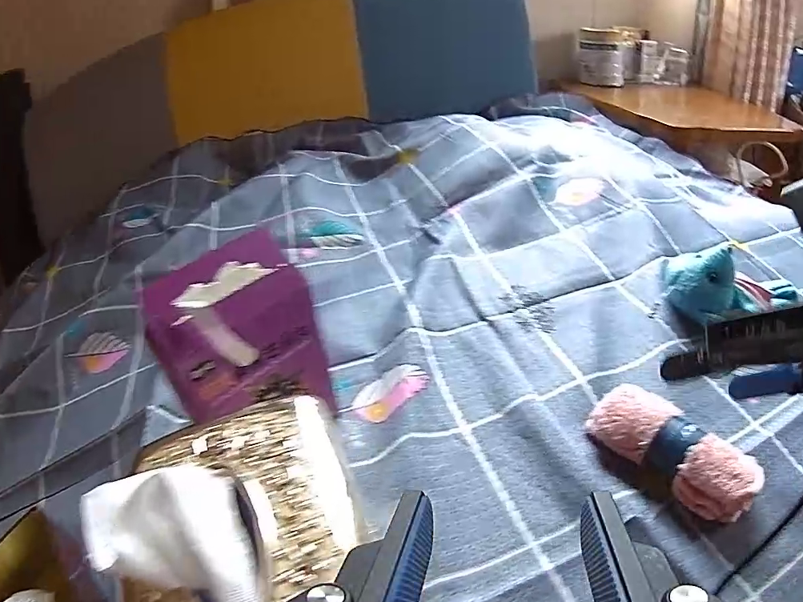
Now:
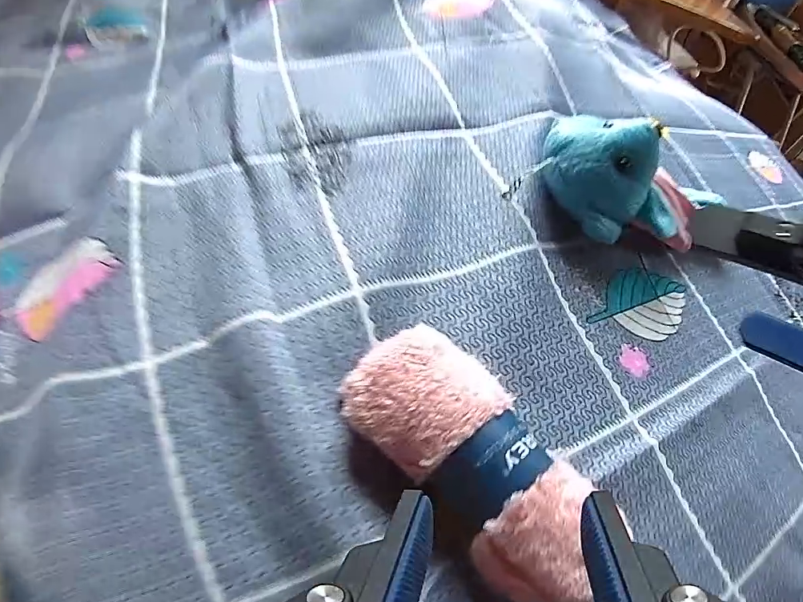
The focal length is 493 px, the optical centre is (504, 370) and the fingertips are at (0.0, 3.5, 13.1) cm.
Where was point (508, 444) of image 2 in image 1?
[682, 427]
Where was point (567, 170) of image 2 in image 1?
[683, 290]
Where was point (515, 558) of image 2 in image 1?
[697, 482]
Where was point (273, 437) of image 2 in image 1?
[553, 452]
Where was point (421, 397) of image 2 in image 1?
[634, 412]
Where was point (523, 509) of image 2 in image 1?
[696, 454]
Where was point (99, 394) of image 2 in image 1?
[436, 444]
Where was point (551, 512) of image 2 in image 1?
[712, 453]
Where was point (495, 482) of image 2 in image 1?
[678, 444]
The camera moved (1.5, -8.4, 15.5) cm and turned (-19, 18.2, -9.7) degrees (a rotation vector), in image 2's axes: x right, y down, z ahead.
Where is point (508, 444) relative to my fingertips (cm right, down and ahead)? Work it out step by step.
Same point in image 1: (682, 427)
Lens distortion: small
Corrected for the turn = (682, 427) rotated by (19, -18.2, 9.7) degrees = (521, 278)
Parallax in y = 278 - 444 = -166 px
Pixels from centre = 278 - 370 = -92 px
Depth = (focal length * move down - pixels from centre * move ahead) / parallax = (493 * (-8.4) - (-92) * 15.5) / (-166) = (-4141.2 - (-1426)) / (-166) = -2715.2 / (-166) = 16.4 cm
Right of the camera = (x - centre x) * depth / focal length = (508 - 504) * 16.4 / 493 = 0.1 cm
Down from the camera = (y - centre y) * depth / focal length = (444 - 370) * 16.4 / 493 = 2.5 cm
Offset = (right, down, depth) - fingertips = (0.1, 2.5, 16.4) - (0.0, 3.5, 13.1) = (0.1, -1.0, 3.3) cm
Between the fingers? no
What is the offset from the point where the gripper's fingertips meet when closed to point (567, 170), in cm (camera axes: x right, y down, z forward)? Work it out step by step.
Same point in image 1: (683, 290)
Lens distortion: too large to triangulate
Estimated depth ≈ 26.1 cm
Right of the camera ≈ 3.5 cm
Down from the camera ≈ -11.4 cm
Offset = (right, down, depth) - fingertips = (3.5, -11.4, 26.1) - (0.0, 3.5, 13.1) = (3.5, -14.9, 13.0) cm
Between the fingers? no
